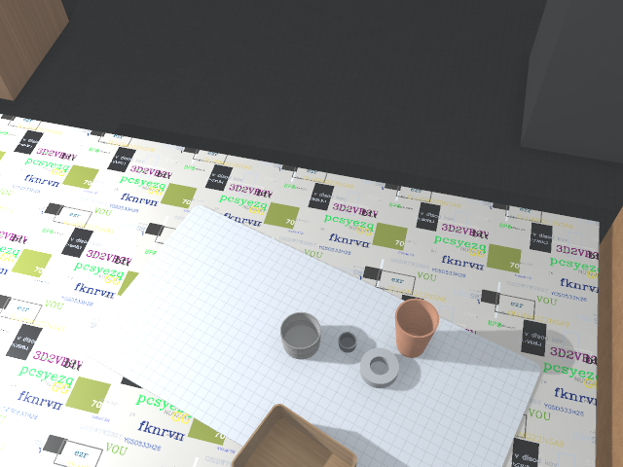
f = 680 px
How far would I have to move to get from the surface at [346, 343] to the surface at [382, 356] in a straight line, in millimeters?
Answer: 67 millimetres
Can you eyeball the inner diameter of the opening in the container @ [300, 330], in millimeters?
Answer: 63 millimetres
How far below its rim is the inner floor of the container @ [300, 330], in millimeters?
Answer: 41 millimetres
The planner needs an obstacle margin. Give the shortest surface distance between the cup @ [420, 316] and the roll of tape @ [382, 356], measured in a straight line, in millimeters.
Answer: 15 millimetres
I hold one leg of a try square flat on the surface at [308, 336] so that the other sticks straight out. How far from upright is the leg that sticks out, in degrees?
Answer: 0°
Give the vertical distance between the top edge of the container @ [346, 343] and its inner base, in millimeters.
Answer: 16 millimetres
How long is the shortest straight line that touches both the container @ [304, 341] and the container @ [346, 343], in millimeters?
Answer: 30 millimetres
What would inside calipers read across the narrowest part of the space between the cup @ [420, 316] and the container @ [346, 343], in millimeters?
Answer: 64 millimetres
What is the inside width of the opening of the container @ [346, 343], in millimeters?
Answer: 27 millimetres
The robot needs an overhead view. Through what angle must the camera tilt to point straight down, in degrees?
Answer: 35°
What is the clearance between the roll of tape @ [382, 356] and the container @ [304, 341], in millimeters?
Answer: 74 millimetres
